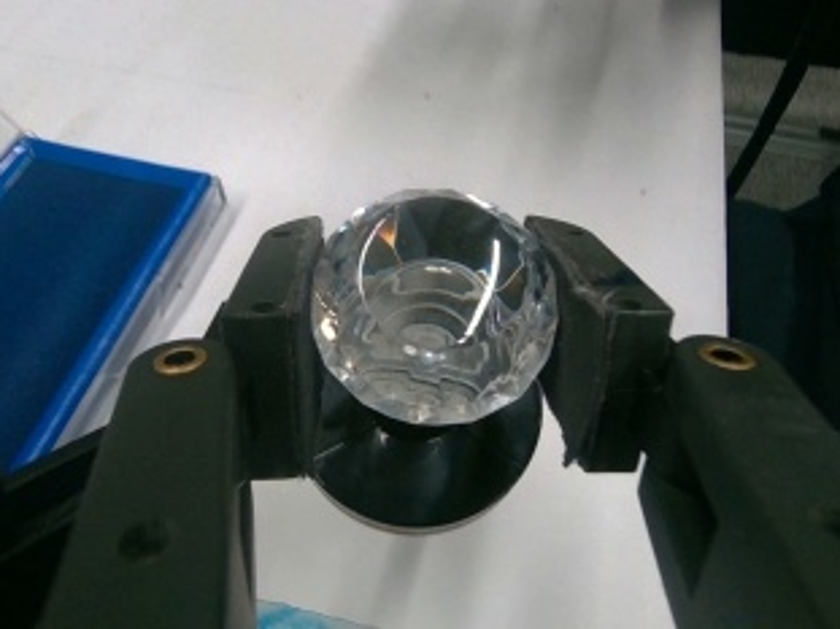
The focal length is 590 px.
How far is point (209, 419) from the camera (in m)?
0.07
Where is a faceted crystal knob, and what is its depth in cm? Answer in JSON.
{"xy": [452, 292], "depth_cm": 9.2}
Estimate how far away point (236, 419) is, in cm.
6.7
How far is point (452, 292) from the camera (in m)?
0.09
